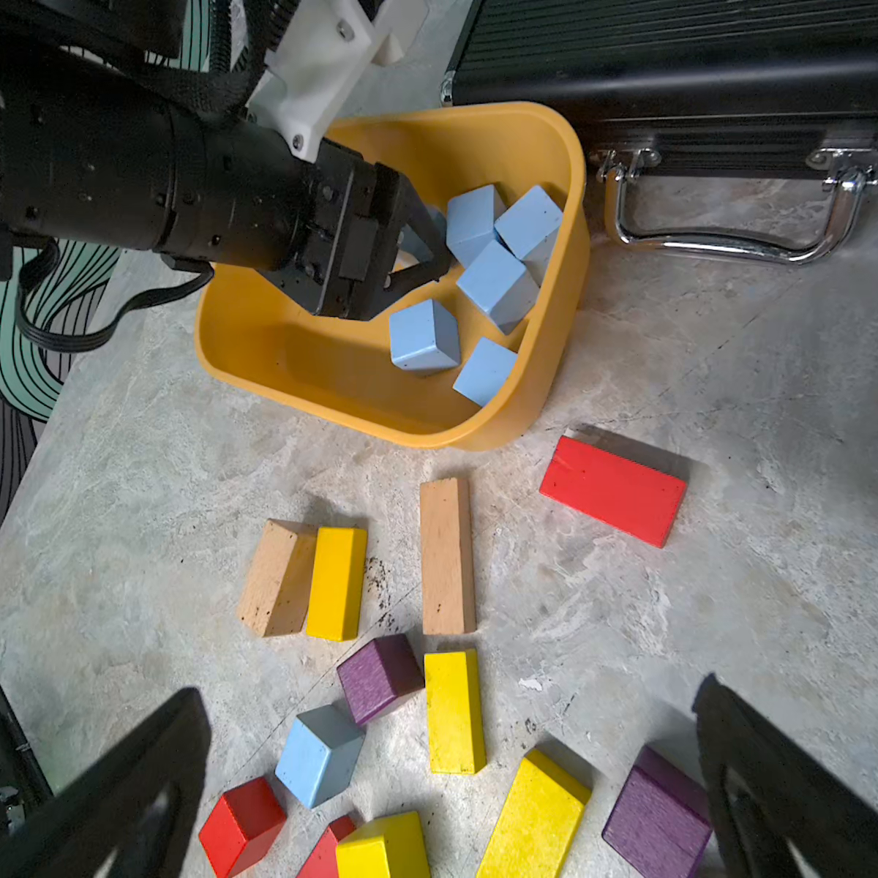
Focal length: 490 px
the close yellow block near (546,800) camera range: 0.21 m.
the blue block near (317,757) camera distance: 0.25 m.
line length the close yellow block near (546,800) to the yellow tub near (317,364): 0.27 m.
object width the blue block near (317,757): 0.04 m.
